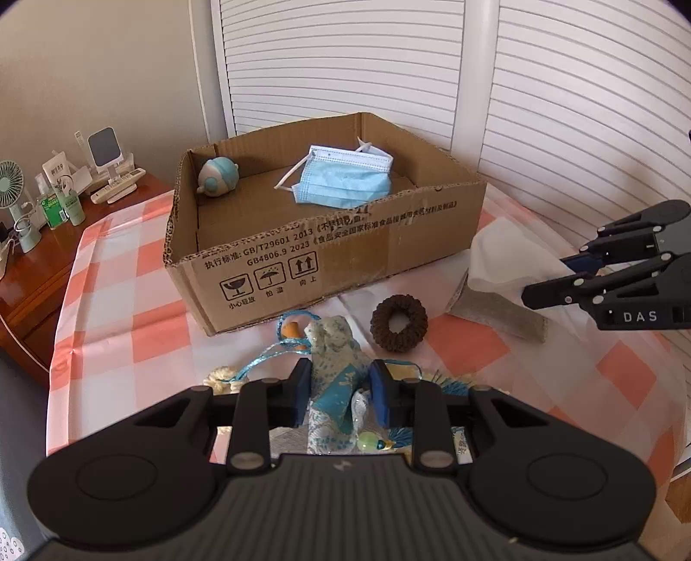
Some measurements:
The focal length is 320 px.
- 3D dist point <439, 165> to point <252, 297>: 217 mm
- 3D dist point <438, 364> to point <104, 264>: 367 mm
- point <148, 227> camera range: 350 mm
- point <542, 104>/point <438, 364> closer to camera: point <438, 364>
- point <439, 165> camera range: 292 mm
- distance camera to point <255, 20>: 569 mm
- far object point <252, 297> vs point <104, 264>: point <104, 264>
